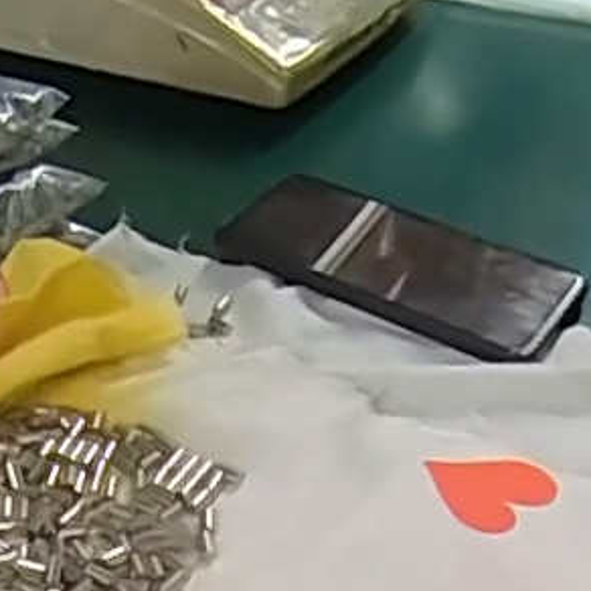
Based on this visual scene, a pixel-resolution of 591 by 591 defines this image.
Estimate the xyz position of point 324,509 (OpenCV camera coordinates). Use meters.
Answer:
(0.011, 0.078, 0.413)

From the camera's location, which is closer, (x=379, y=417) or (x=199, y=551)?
(x=199, y=551)

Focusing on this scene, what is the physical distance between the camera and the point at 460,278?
0.538 m

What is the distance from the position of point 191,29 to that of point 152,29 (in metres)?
0.026

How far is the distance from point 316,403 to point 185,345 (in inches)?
2.84

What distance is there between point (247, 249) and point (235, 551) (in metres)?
0.190

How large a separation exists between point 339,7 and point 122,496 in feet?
1.399

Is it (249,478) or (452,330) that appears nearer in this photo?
(249,478)

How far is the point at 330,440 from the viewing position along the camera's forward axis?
1.436 ft

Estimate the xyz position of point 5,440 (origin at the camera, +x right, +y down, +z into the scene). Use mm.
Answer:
(-113, 56, 433)

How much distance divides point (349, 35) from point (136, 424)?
1.150 feet

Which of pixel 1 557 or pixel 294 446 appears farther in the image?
pixel 294 446

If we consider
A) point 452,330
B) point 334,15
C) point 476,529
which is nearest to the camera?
point 476,529

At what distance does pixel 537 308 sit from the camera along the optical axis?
52.3 cm

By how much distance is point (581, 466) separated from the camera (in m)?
0.442

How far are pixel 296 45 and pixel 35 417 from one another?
13.47 inches

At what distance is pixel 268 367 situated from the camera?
1.533ft

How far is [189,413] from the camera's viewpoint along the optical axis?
0.455m

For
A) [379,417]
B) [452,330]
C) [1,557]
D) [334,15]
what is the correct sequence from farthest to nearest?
[334,15] → [452,330] → [379,417] → [1,557]

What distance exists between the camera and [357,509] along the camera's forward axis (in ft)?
1.355

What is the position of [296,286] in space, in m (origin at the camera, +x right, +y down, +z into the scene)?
(0.000, -0.004, 0.534)

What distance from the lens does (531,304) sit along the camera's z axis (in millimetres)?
524

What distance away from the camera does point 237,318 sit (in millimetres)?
520
